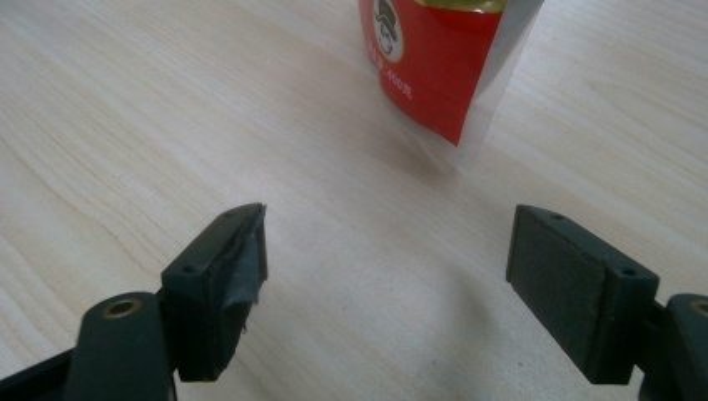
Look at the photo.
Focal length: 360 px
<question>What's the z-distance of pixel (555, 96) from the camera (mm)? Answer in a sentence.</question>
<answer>The camera sees pixel (555, 96) at a depth of 168mm.</answer>
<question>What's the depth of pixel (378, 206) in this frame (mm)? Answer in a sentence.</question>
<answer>From the lens, pixel (378, 206) is about 135mm away.</answer>
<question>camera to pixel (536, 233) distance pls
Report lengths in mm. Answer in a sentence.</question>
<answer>The estimated depth of pixel (536, 233) from the camera is 83mm.</answer>
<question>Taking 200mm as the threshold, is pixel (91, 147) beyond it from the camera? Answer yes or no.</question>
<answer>no</answer>
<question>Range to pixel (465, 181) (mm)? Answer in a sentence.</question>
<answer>The range from the camera to pixel (465, 181) is 143mm.</answer>
